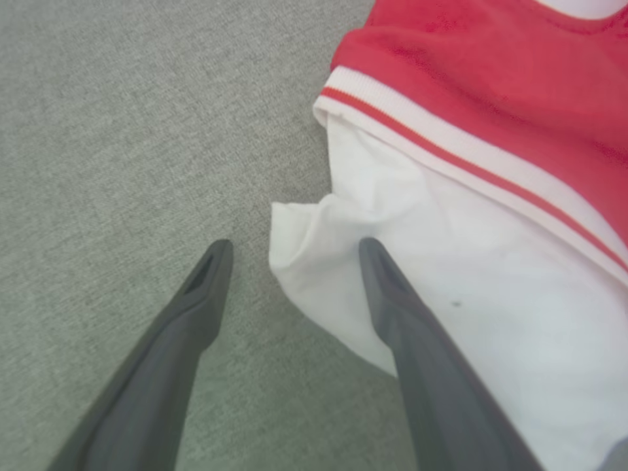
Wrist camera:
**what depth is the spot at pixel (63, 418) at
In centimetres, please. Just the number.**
10.5

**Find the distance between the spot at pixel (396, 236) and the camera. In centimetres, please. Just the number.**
11.1

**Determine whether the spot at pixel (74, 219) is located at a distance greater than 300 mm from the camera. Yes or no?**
No

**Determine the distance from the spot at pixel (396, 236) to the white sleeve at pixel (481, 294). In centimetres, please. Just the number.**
3.4

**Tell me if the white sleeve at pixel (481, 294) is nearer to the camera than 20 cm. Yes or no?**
Yes

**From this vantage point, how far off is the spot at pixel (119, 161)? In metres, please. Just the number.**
0.126

